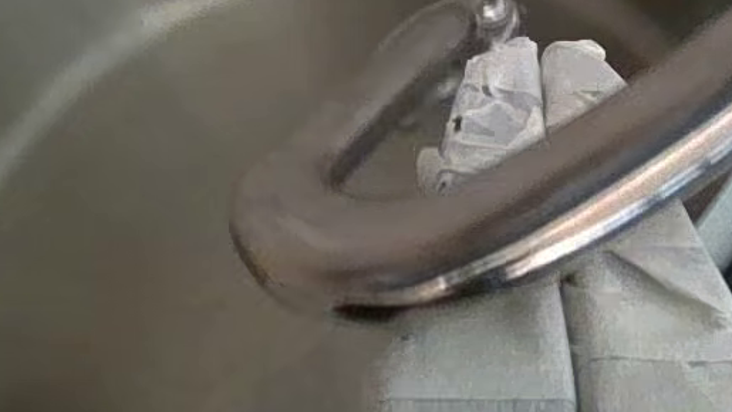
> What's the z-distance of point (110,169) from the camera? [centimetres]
36.9 centimetres
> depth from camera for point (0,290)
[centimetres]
33.8 centimetres
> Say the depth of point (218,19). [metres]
0.385 metres
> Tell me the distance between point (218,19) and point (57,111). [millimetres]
72 millimetres
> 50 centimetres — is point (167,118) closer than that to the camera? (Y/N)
Y
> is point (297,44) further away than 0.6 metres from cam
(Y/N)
N
